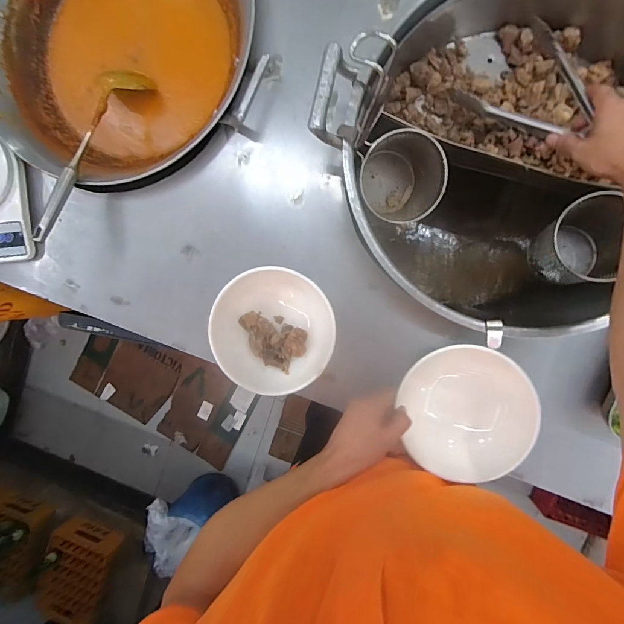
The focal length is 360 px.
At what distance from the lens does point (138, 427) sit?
1780mm

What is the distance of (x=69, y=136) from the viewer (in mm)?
670

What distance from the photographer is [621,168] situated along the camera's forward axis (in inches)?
15.06

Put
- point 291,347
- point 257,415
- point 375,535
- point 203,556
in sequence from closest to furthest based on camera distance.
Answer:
1. point 375,535
2. point 203,556
3. point 291,347
4. point 257,415

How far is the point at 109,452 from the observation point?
181.0cm

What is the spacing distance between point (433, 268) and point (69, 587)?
2.22m

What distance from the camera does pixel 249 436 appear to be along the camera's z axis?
5.423 feet

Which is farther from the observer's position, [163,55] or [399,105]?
[163,55]

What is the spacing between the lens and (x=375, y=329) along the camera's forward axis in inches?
23.48

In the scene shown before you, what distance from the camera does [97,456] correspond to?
180.8 centimetres

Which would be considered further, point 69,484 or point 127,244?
point 69,484

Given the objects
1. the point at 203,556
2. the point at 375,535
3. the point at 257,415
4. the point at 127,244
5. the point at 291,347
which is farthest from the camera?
the point at 257,415

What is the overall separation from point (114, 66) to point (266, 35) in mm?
307

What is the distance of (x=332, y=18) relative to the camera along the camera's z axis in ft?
1.77

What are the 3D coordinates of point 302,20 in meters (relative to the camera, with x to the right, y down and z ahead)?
(-0.015, -0.444, 0.544)

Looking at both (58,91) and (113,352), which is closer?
(58,91)

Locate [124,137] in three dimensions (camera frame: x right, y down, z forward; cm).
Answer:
(-35.6, -33.0, 67.7)

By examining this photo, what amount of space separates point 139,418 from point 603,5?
2.01 m

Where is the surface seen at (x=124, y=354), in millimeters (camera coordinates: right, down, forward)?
(-895, 203, 1701)

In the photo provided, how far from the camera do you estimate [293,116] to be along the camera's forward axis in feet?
1.90

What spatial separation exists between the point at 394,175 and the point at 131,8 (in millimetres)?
546

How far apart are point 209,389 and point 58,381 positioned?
2.638 feet

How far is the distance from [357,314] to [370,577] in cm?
38.4
